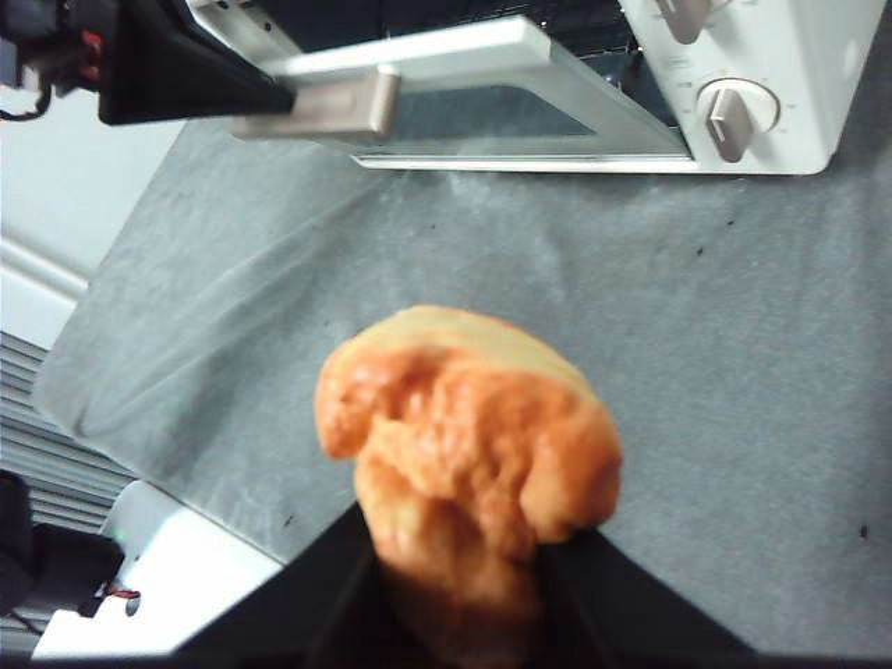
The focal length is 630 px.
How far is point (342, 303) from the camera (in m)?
0.522
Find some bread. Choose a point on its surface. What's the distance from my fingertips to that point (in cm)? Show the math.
Where the fingertips would meet: at (462, 483), depth ≈ 12.3 cm
Bread: at (481, 439), depth ≈ 8.4 cm
Forward = object depth - fingertip depth = 8.4 - 12.3 = -3.9 cm
Right of the fingertips ≈ 0.2 cm
Down from the fingertips ≈ -1.5 cm
Distance = sqrt(forward^2 + right^2 + down^2) = sqrt((-3.9)^2 + 0.2^2 + (-1.5)^2) = 4.2 cm
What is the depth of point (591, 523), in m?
0.088
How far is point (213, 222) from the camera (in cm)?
71.6
